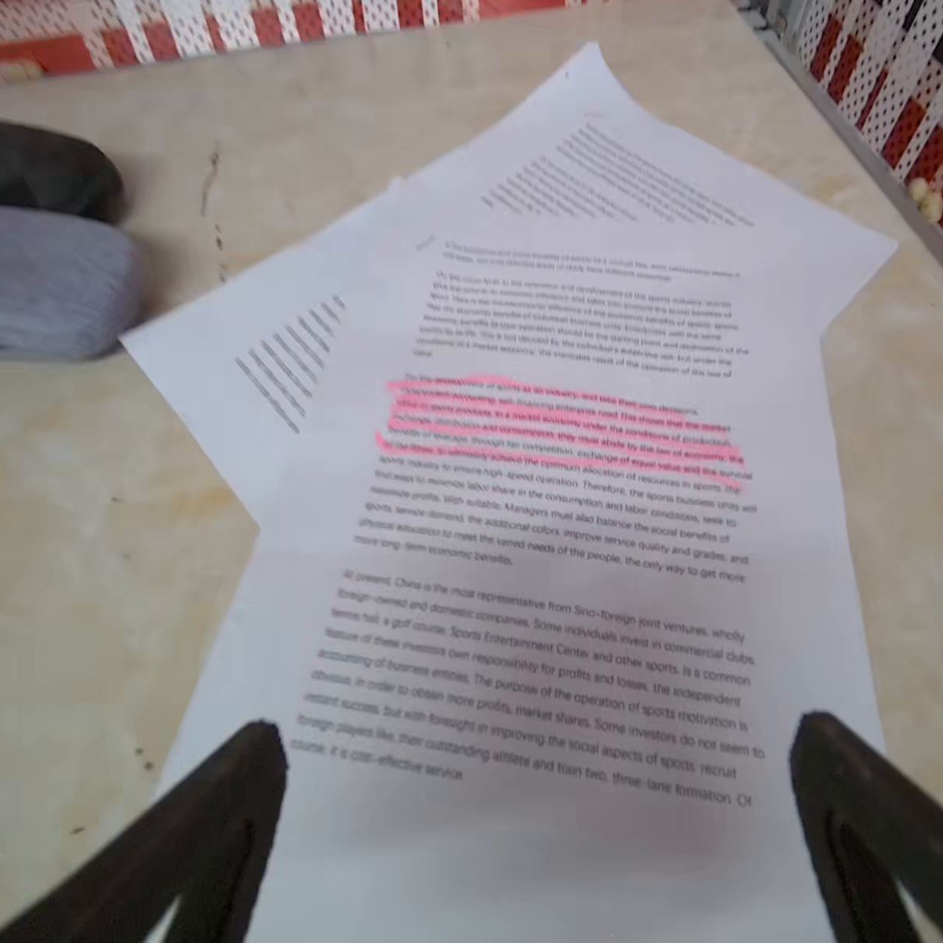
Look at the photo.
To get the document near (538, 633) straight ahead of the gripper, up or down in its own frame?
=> down
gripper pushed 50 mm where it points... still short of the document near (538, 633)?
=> yes
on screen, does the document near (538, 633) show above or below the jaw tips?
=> above
